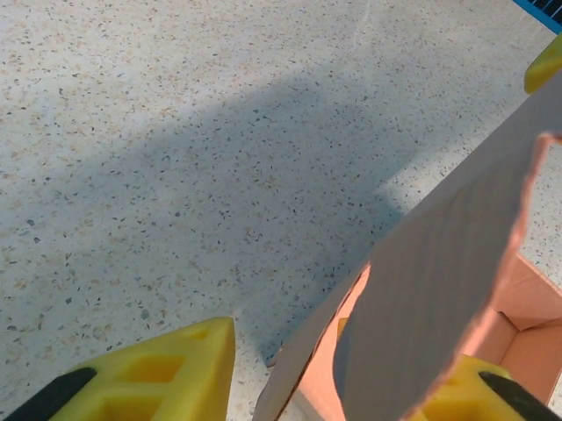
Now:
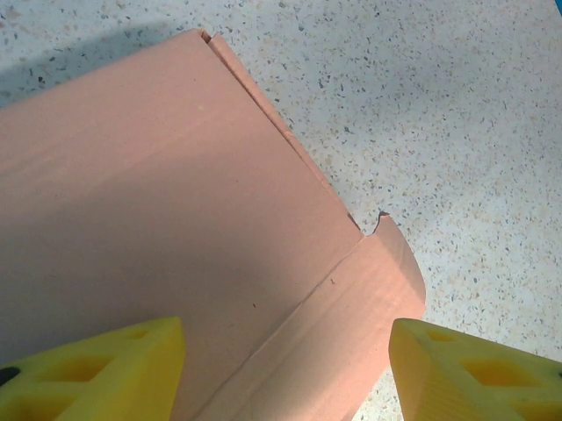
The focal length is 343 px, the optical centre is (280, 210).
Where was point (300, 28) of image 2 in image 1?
[416, 141]
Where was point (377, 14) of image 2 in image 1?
[459, 116]
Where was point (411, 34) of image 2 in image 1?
[488, 122]
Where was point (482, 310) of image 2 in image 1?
out of view
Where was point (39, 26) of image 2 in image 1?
[285, 182]
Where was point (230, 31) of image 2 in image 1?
[377, 156]
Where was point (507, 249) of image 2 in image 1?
out of view
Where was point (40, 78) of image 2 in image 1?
[294, 210]
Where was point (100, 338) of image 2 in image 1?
on the gripper
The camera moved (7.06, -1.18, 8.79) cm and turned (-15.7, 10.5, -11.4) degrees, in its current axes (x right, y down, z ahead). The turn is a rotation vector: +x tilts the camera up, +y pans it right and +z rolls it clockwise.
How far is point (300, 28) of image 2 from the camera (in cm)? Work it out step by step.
Match in image 1: (416, 141)
Lens distortion: small
Without the rotation = (416, 141) rotated by (15.7, -10.5, 11.4) degrees = (376, 67)
Disparity in x = 376 − 300 = 76 px
Pixels from centre = 376 − 280 = 96 px
Depth = (focal length × move right − pixels from centre × move ahead) ÷ disparity = (343 × 7.06 − 96 × 8.79) ÷ 76 = (2421.58 − 843.84) ÷ 76 = 1577.74 ÷ 76 = 20.8 cm
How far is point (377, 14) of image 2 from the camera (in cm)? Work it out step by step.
Match in image 1: (459, 116)
Lens distortion: small
Without the rotation = (459, 116) rotated by (15.7, -10.5, 11.4) degrees = (423, 51)
Disparity in x = 423 − 377 = 46 px
Pixels from centre = 423 − 280 = 143 px
Depth = (focal length × move right − pixels from centre × move ahead) ÷ disparity = (343 × 7.06 − 143 × 8.79) ÷ 46 = (2421.58 − 1256.97) ÷ 46 = 1164.61 ÷ 46 = 25.3 cm
